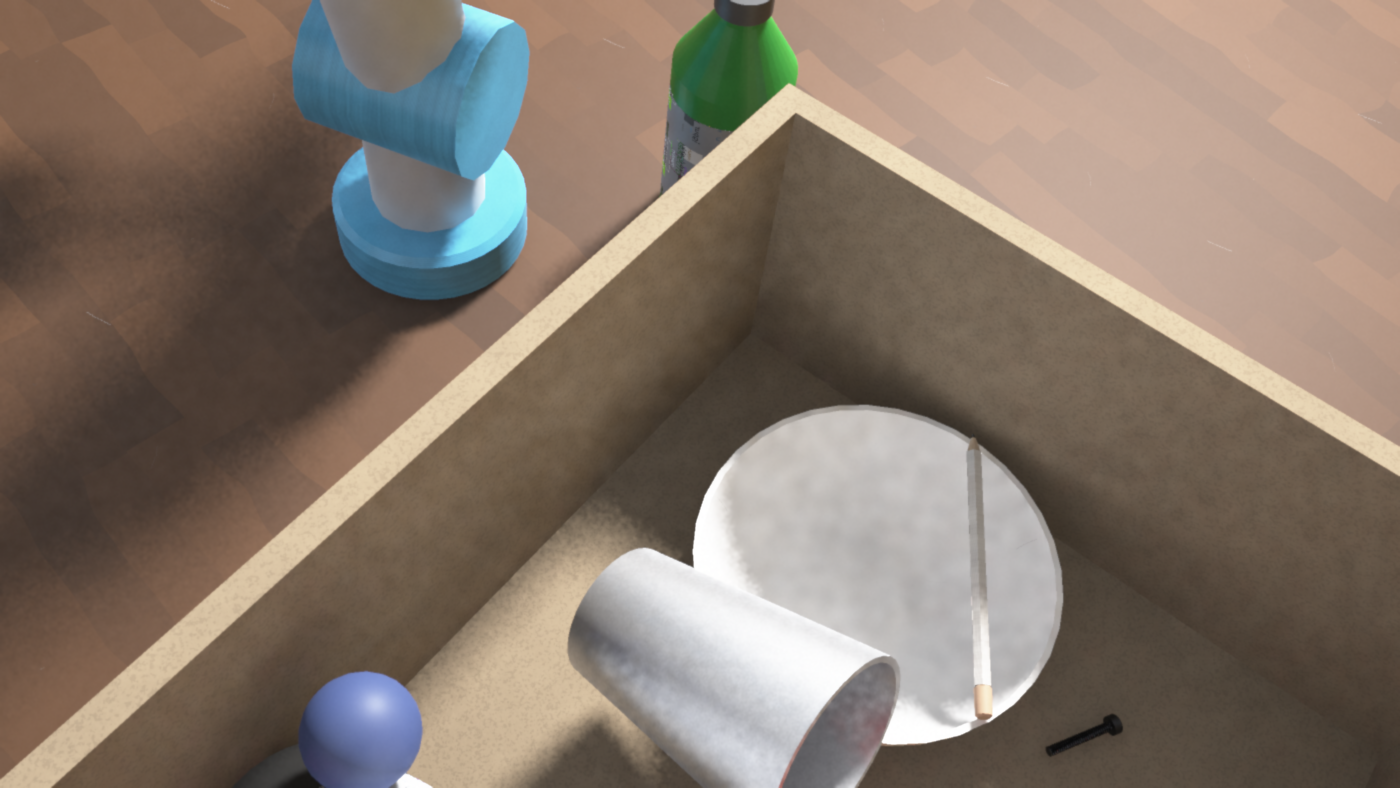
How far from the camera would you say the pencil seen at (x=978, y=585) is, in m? 0.573
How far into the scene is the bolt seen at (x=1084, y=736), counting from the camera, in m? 0.593
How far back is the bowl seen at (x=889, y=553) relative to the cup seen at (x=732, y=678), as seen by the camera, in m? 0.166
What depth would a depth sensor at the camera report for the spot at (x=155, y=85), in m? 0.782
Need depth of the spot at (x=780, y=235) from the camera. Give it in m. 0.640
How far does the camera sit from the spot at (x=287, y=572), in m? 0.432
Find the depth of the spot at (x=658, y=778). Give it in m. 0.572
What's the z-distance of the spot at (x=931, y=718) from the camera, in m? 0.577
